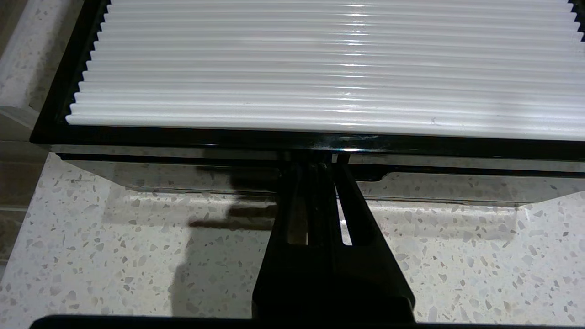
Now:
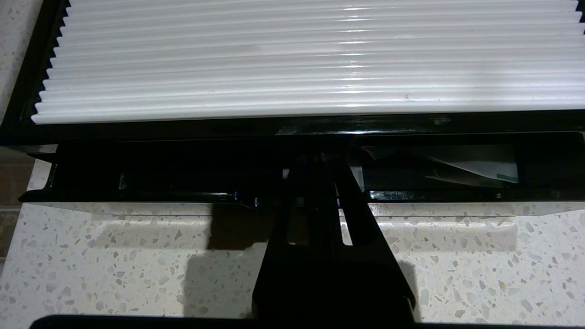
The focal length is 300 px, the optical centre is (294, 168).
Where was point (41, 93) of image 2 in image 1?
[76, 94]
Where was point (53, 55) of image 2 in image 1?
[89, 58]
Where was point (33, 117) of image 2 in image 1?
[67, 117]
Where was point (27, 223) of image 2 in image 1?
[35, 223]
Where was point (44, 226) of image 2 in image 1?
[52, 227]
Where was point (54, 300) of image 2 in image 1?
[56, 304]
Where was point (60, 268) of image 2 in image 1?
[66, 271]
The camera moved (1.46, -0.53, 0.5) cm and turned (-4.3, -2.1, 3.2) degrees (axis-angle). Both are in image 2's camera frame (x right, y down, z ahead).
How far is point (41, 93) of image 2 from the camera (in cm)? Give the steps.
In image 1: (76, 94)
Lens distortion: small
Corrected for the turn = (76, 94) rotated by (4.3, 2.1, -3.2) degrees = (84, 84)
Disparity in x = 84 - 41 = 43 px
Pixels from centre = 84 - 294 = -210 px
Depth = (focal length · move right - pixels from centre · move ahead) / disparity = (300 · 1.46 - (-210) · 0.5) / 43 = (438 - (-105)) / 43 = 543 / 43 = 12.6 cm
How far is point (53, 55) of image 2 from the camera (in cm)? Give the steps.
In image 1: (89, 58)
Lens distortion: small
Corrected for the turn = (89, 58) rotated by (4.3, 2.1, -3.2) degrees = (93, 46)
Disparity in x = 93 - 53 = 40 px
Pixels from centre = 93 - 294 = -201 px
Depth = (focal length · move right - pixels from centre · move ahead) / disparity = (300 · 1.46 - (-201) · 0.5) / 40 = (438 - (-100.5)) / 40 = 538.5 / 40 = 13.5 cm
